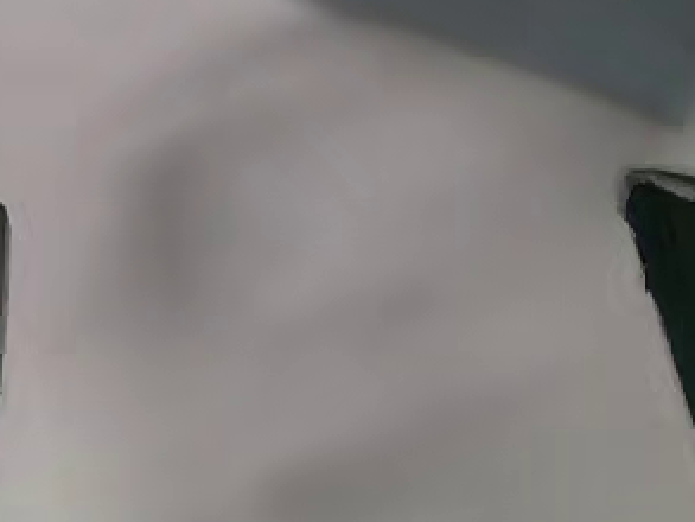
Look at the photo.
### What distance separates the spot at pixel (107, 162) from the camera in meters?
The depth at the spot at pixel (107, 162) is 0.143 meters.

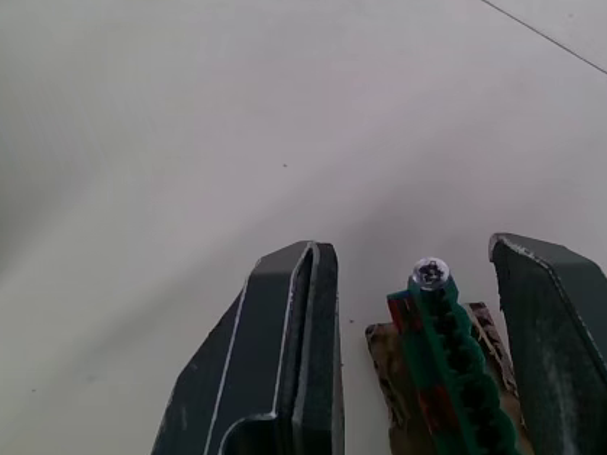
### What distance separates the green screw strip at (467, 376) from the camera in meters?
The depth at the green screw strip at (467, 376) is 0.098 meters.

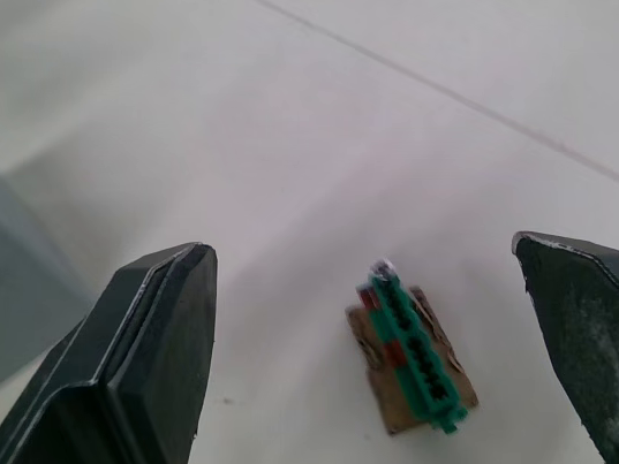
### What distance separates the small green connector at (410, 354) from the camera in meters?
The depth at the small green connector at (410, 354) is 0.129 meters.

